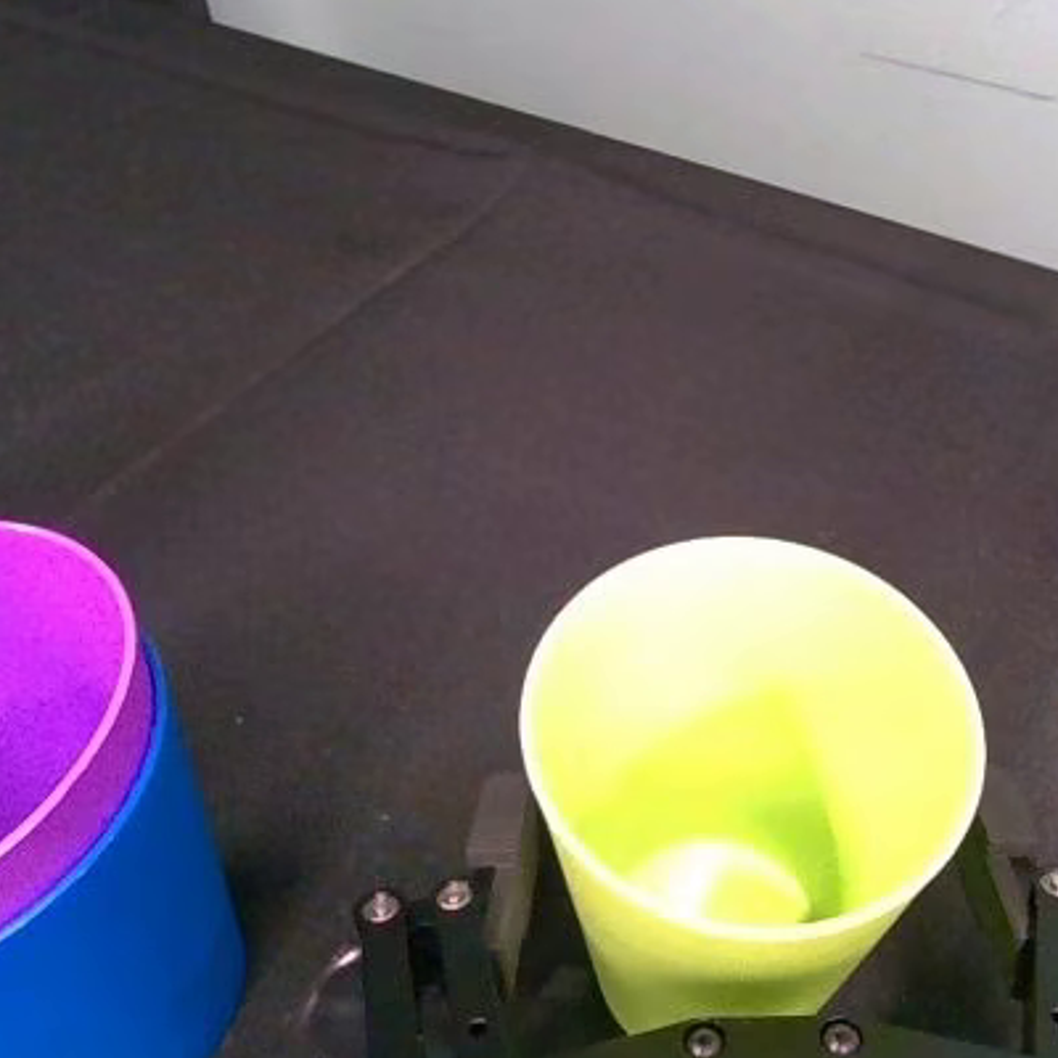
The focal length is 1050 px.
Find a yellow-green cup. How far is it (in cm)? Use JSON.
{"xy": [755, 744], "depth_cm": 18.6}
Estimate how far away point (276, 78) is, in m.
0.480
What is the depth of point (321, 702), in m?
0.239
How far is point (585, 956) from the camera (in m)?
0.198
